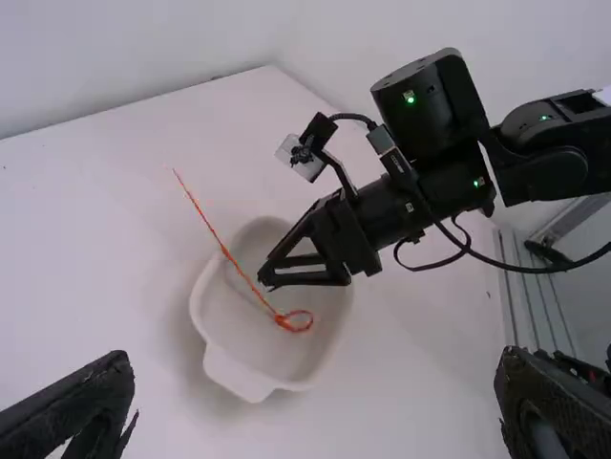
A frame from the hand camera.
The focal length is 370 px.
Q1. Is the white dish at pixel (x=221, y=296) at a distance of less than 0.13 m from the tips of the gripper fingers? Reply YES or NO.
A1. NO

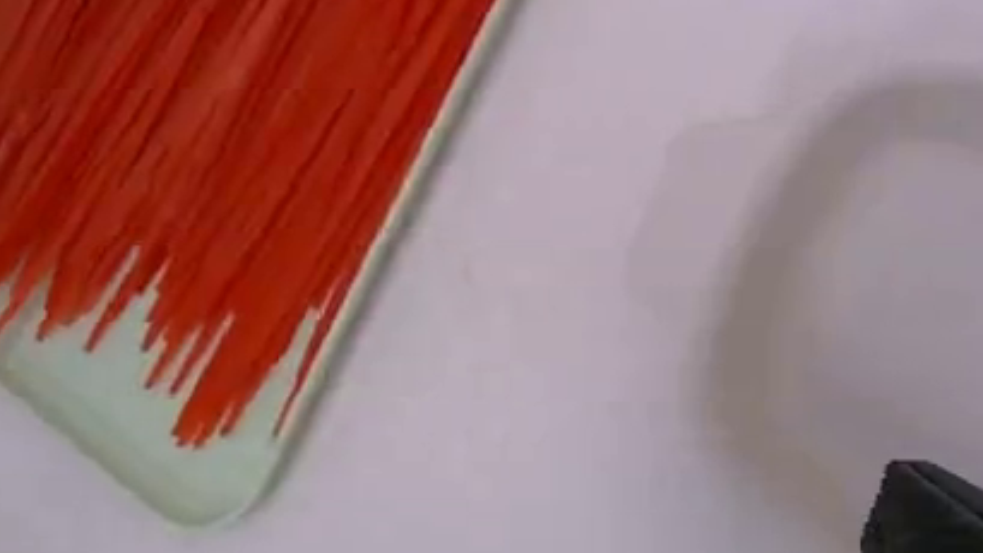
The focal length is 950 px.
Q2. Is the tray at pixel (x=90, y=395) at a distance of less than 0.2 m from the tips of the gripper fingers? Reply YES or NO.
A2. NO

